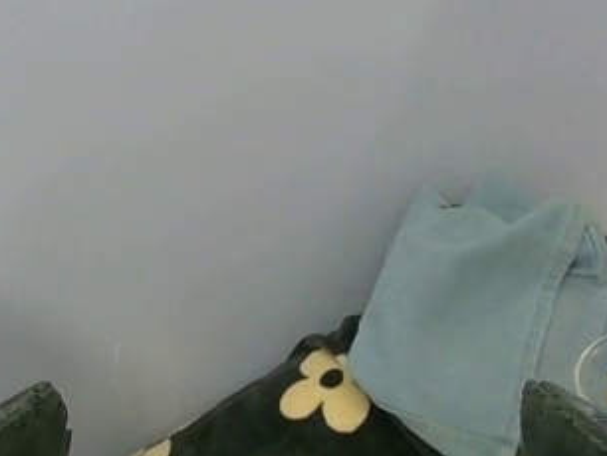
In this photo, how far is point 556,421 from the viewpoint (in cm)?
12.7

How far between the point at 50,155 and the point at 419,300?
1.098ft

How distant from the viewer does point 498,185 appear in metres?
0.752

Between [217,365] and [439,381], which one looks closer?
[439,381]

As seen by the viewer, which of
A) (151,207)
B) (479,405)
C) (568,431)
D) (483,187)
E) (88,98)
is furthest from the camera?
(483,187)

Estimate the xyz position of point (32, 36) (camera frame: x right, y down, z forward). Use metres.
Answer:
(-0.212, -0.149, 0.618)

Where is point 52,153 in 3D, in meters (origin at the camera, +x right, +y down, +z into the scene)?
(-0.212, -0.062, 0.659)

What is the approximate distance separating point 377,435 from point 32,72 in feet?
1.319

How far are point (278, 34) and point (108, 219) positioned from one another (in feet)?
0.722

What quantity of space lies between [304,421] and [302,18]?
339 mm

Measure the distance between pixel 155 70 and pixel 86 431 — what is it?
15.00 inches

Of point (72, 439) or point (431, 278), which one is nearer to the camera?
point (431, 278)

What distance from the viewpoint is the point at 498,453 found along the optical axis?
56.2cm

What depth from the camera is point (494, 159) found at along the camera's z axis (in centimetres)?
78.3

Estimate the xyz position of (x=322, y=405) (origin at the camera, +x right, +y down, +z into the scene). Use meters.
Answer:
(0.016, 0.151, 0.650)

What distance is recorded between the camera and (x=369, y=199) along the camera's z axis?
76.2cm

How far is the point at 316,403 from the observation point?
652mm

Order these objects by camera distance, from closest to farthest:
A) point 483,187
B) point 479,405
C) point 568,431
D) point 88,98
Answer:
point 568,431, point 479,405, point 88,98, point 483,187

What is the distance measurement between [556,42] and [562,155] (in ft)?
0.385

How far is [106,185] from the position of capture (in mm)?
685

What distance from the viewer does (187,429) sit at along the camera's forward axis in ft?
2.329

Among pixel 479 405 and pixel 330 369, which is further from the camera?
pixel 330 369

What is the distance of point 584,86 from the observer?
775 millimetres
